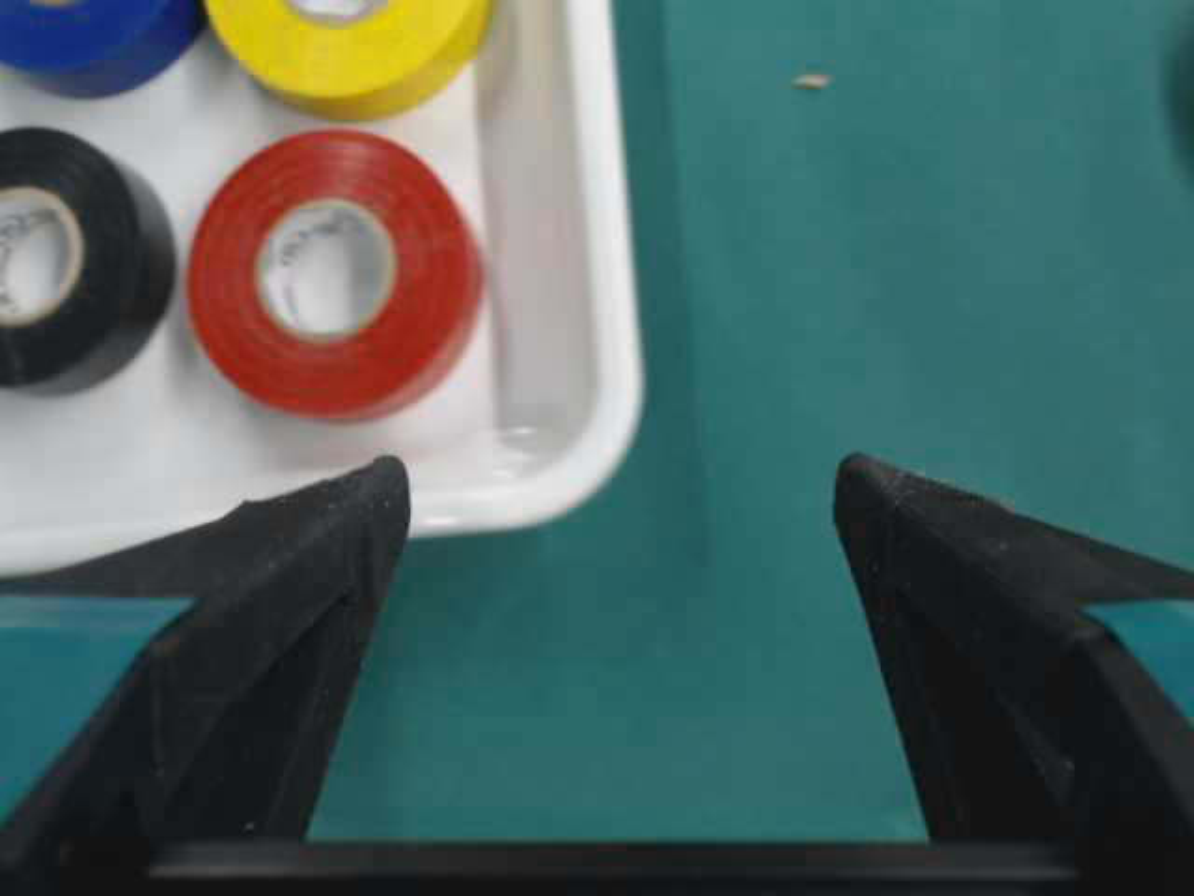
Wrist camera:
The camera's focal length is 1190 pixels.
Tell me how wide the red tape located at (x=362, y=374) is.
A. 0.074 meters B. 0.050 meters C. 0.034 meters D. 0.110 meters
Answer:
A
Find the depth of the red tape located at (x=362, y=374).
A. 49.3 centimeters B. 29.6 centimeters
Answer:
B
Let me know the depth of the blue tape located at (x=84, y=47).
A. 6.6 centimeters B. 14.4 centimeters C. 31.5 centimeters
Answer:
C
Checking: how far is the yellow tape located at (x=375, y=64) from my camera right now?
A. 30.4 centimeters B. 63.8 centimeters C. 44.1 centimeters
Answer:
A
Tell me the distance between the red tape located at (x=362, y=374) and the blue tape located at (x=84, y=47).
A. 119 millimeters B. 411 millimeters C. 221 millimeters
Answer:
A
